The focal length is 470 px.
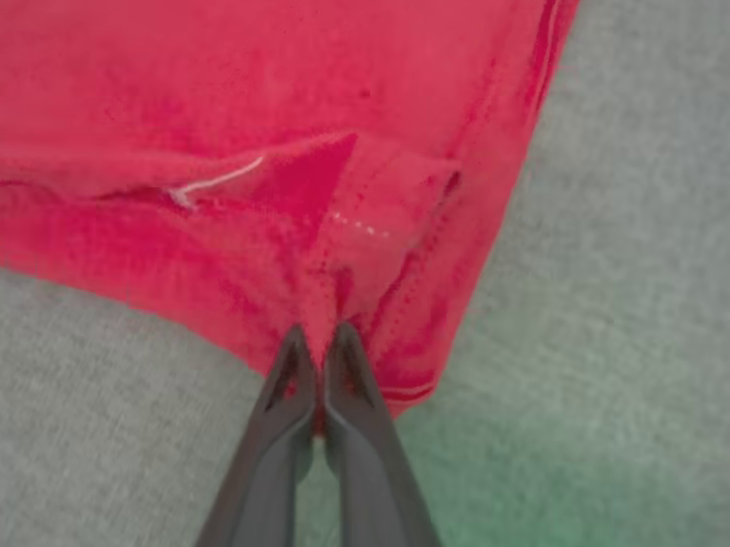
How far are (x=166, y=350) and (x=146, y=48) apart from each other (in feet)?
0.282

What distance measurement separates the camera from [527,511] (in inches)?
4.26

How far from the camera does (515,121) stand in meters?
0.118

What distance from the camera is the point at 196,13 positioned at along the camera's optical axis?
0.415 feet

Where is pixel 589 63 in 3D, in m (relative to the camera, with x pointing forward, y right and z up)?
(0.128, 0.059, 0.055)

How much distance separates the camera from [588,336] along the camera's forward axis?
0.374ft

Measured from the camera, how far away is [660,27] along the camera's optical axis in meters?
0.131

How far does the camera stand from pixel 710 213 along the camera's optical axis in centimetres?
12.0

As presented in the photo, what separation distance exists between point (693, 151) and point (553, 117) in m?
0.035

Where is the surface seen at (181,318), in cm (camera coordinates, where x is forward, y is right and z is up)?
(11.4, -4.6, -1.1)

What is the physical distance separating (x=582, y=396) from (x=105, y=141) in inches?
5.33

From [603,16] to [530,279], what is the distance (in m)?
0.078

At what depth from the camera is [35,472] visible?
113 millimetres

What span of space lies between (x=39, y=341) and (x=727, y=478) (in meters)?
0.167

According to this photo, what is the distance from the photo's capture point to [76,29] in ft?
0.416

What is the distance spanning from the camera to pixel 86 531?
0.111 meters

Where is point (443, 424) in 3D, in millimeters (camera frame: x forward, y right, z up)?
(111, 17, -34)

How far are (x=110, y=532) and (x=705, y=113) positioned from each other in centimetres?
18.2
